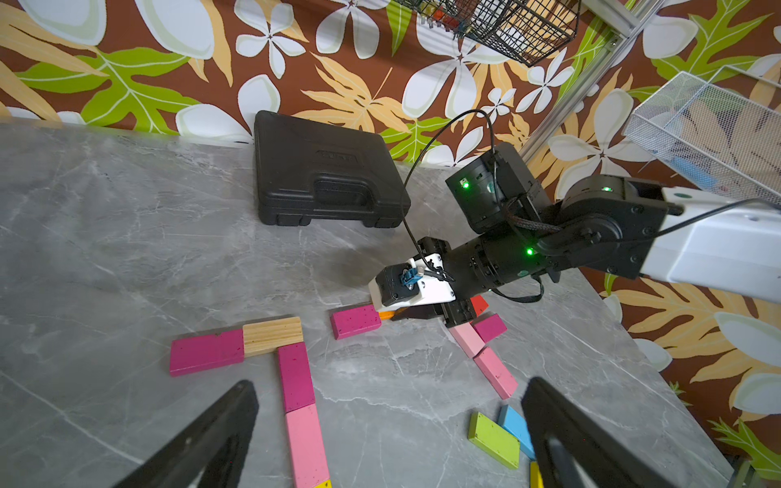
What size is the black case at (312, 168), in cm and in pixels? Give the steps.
Physical size ≈ 22.6 cm
Endpoints: (256, 167), (397, 170)
Apparent size = √((397 - 256)² + (170 - 167)²) = 141 px
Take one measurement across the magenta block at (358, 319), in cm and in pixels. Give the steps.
Physical size ≈ 6.1 cm
Endpoints: (332, 327), (378, 315)
Apparent size = √((378 - 332)² + (327 - 315)²) = 48 px
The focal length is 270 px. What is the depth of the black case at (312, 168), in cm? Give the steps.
Depth = focal length · physical size / apparent size = 270 · 22.6 / 141 = 43.3 cm
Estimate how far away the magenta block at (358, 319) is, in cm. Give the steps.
Depth = focal length · physical size / apparent size = 270 · 6.1 / 48 = 34.3 cm
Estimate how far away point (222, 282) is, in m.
0.323
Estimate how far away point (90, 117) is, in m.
0.395
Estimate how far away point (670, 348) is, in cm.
57.7
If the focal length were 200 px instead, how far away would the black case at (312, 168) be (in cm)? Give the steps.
Depth = focal length · physical size / apparent size = 200 · 22.6 / 141 = 32.1 cm
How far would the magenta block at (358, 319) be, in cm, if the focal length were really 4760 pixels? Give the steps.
Depth = focal length · physical size / apparent size = 4760 · 6.1 / 48 = 604.9 cm
